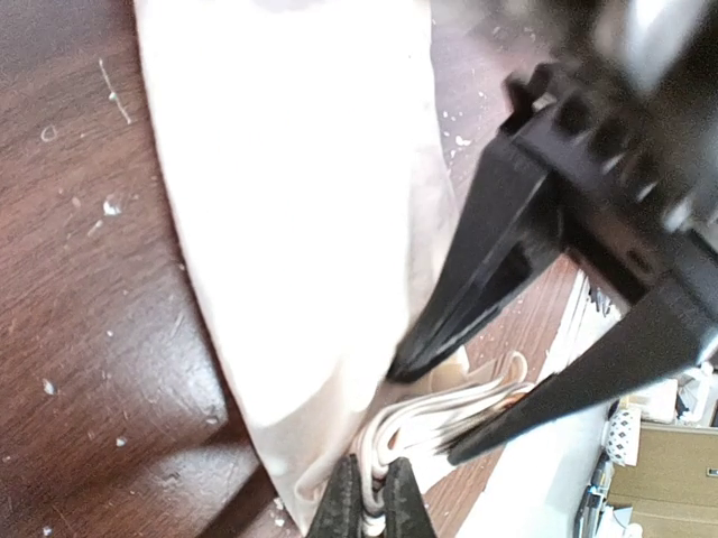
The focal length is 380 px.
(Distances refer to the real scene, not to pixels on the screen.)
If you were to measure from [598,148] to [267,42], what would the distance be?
0.09 m

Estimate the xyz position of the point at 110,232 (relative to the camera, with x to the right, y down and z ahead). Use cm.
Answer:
(-5.5, -1.0, 6.7)

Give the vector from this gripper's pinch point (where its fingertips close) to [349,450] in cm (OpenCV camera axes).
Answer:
(-0.7, -0.5, 0.5)

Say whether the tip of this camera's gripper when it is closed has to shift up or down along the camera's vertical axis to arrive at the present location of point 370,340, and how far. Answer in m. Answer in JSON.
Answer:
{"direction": "up", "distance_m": 0.035}

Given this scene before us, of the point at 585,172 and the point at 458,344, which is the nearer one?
the point at 585,172

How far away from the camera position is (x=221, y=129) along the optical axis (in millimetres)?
77

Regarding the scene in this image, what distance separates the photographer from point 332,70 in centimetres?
9.7

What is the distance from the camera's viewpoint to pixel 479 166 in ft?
0.31

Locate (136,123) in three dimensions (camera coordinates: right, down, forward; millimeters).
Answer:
(-53, -36, 70)

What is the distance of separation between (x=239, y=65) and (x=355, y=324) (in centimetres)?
7.5

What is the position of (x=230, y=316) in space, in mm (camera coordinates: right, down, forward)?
(-32, 8, 83)

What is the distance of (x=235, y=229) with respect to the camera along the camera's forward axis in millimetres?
82

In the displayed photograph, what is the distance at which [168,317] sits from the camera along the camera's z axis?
77 millimetres

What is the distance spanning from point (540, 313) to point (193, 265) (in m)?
0.24

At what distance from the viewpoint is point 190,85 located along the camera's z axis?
7.0 centimetres

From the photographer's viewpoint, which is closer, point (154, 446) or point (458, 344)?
point (154, 446)

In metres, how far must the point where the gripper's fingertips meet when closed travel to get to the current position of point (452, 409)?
0.03

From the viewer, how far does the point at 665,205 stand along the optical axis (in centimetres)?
6.3

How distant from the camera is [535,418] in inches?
3.30

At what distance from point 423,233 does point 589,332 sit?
14.21 inches

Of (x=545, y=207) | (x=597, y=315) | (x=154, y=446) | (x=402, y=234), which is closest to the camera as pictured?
(x=154, y=446)

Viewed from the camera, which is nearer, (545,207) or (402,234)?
(545,207)

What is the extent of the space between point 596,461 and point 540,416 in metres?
0.70

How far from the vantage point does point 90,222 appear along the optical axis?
0.06 metres

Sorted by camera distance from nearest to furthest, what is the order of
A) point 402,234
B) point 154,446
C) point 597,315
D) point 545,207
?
point 154,446
point 545,207
point 402,234
point 597,315

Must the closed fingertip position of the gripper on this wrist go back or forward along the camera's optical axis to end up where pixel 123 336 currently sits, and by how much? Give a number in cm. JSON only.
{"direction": "back", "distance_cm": 2.4}

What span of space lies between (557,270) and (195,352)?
0.29 m
